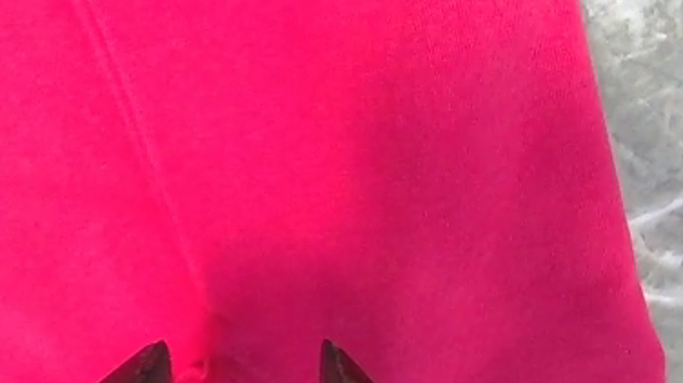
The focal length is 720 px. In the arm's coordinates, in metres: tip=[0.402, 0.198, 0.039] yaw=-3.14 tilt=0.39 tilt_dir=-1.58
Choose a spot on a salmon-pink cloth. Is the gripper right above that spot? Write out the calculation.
Salmon-pink cloth: at (31, 109)
Going straight down, the gripper lands at: (244, 312)
Gap right in the picture: about -0.042 m
Gap up in the picture: about 0.048 m
Picture right, in the arm's axes = (cos(yaw), sin(yaw)) = (cos(-3.14), sin(-3.14)) = (-1.000, -0.002)
Picture up, in the arm's axes = (-sin(yaw), cos(yaw)) = (0.002, -1.000)
Move = gap right * picture right + gap up * picture up = -0.042 * (-1.000, -0.002) + 0.048 * (0.002, -1.000) = (0.042, -0.048) m
Goal = tip + move = (0.402, 0.198) + (0.042, -0.048) = (0.444, 0.150) m
Length of the move = sqrt(0.042^2 + (-0.048)^2) = 0.064 m
Lined up (within 0.02 m)? 0.064 >= 0.02, so no
